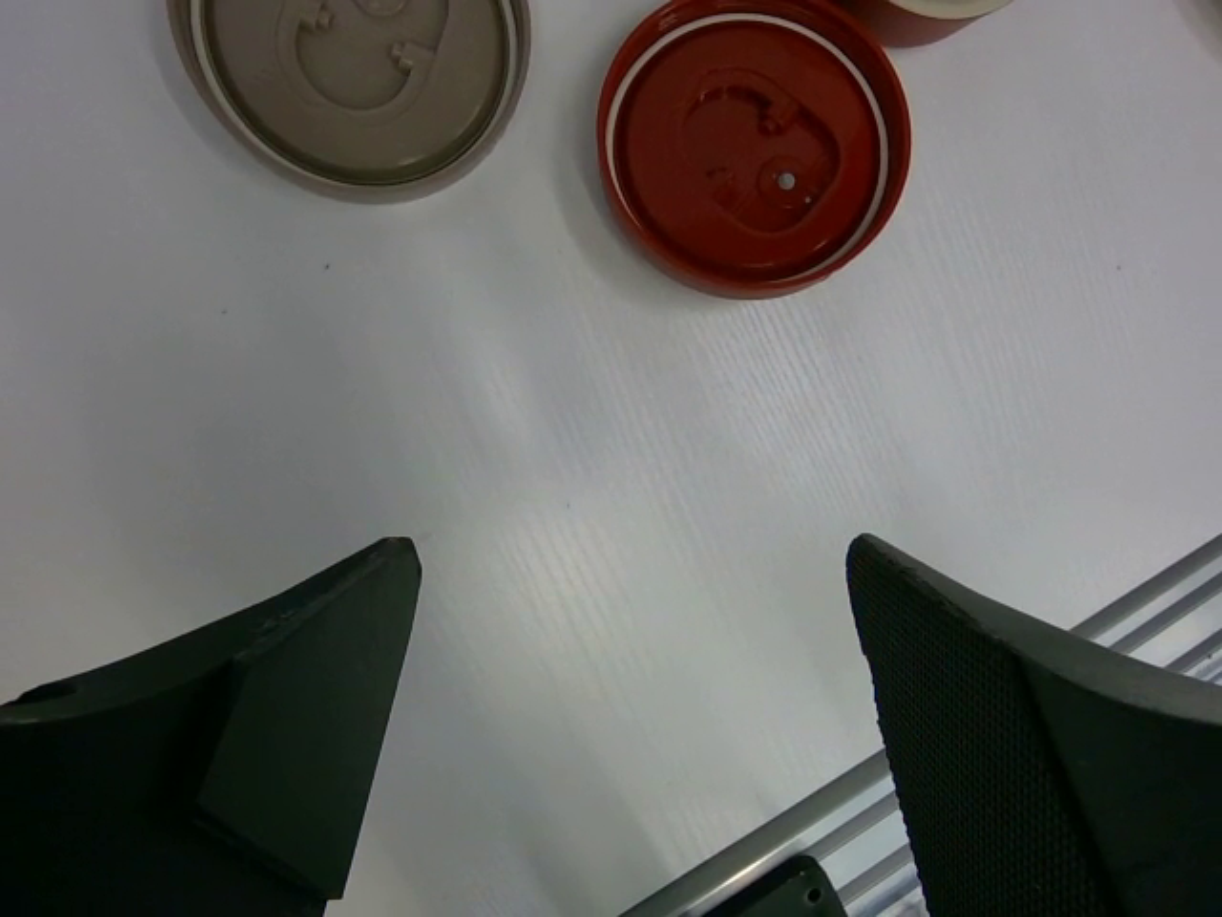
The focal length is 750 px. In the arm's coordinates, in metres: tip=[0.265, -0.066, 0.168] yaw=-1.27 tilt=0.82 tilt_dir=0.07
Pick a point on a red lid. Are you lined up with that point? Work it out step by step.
Red lid: at (757, 134)
Going straight down, the gripper lands at: (541, 480)
Offset right in the image ≈ 0.083 m
Offset up in the image ≈ 0.132 m
Image right, in the arm's axes = (cos(yaw), sin(yaw)) = (cos(-1.27), sin(-1.27)) = (0.296, -0.955)
Image up, in the arm's axes = (-sin(yaw), cos(yaw)) = (0.955, 0.296)
Move = offset right × image right + offset up × image up = 0.083 × (0.296, -0.955) + 0.132 × (0.955, 0.296) = (0.151, -0.040) m
New position = tip + move = (0.265, -0.066) + (0.151, -0.040) = (0.416, -0.106) m
Distance to move = √(0.151² + (-0.040)²) = 0.156 m
Lined up (within 0.02 m)? 0.156 ≥ 0.02, so no
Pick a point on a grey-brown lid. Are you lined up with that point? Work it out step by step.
Grey-brown lid: at (363, 94)
Going straight down, the gripper lands at: (541, 480)
Offset right in the image ≈ -0.062 m
Offset up in the image ≈ 0.140 m
Image right, in the arm's axes = (cos(yaw), sin(yaw)) = (cos(-1.27), sin(-1.27)) = (0.296, -0.955)
Image up, in the arm's axes = (-sin(yaw), cos(yaw)) = (0.955, 0.296)
Move = offset right × image right + offset up × image up = -0.062 × (0.296, -0.955) + 0.140 × (0.955, 0.296) = (0.115, 0.101) m
New position = tip + move = (0.265, -0.066) + (0.115, 0.101) = (0.380, 0.035) m
Distance to move = √(0.115² + 0.101²) = 0.153 m
Lined up (within 0.02 m)? 0.153 ≥ 0.02, so no
